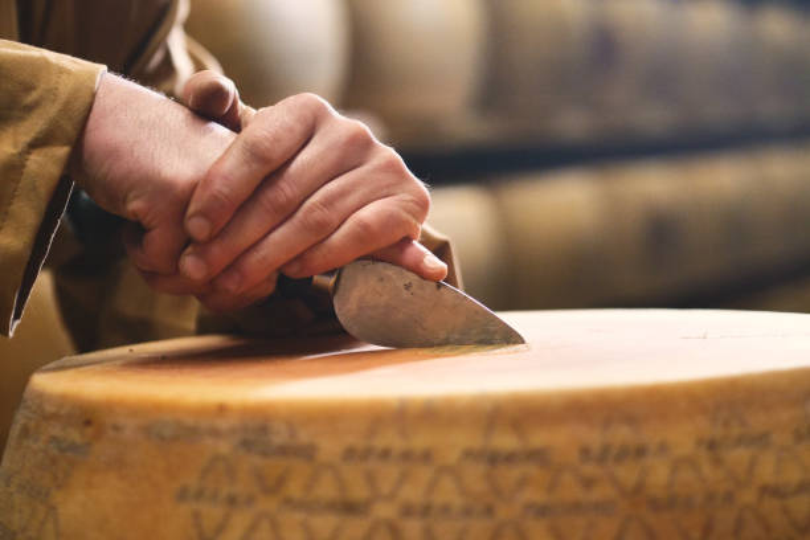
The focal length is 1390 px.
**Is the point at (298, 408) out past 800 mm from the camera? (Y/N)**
N

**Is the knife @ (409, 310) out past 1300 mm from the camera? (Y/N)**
N

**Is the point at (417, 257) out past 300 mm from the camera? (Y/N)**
Y

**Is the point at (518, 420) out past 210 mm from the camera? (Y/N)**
Y

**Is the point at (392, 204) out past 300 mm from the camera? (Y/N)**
Y

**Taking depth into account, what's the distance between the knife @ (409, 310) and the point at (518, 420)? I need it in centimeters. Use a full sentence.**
The distance separating the knife @ (409, 310) and the point at (518, 420) is roughly 11.6 cm.

